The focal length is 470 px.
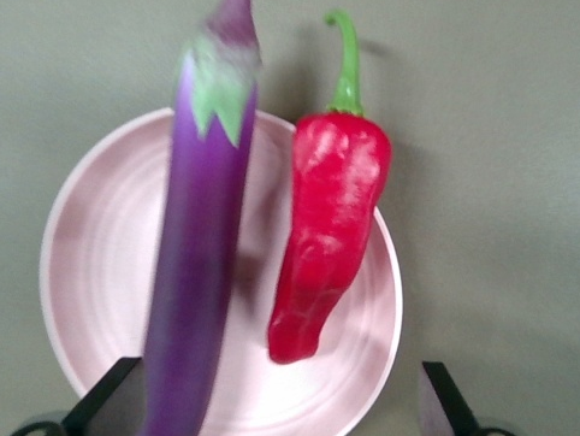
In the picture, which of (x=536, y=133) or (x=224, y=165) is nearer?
(x=224, y=165)

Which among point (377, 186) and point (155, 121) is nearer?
point (377, 186)

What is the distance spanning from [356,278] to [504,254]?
0.257 feet

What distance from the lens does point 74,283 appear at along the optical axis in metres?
0.28

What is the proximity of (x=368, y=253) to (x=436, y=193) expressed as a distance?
49 millimetres

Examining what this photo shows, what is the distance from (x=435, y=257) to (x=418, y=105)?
3.17 inches

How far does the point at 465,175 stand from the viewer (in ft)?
0.78

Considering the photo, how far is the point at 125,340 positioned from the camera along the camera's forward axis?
0.28 metres

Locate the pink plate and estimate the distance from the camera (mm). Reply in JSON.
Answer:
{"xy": [93, 266], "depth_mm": 279}

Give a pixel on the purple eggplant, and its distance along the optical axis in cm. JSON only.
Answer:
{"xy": [201, 266], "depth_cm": 21.9}

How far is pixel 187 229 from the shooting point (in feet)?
0.70

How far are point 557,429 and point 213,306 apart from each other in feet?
0.64

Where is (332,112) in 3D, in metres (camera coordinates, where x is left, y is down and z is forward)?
(-0.018, -0.044, 0.192)

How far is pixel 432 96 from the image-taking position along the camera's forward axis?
0.779 ft

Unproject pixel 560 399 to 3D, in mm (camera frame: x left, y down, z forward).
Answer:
(-143, 96, 240)

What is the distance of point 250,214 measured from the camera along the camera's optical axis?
0.26 meters

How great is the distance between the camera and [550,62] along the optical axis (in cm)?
22.3

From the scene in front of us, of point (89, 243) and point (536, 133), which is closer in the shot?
point (536, 133)

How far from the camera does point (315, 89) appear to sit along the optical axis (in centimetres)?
25.1
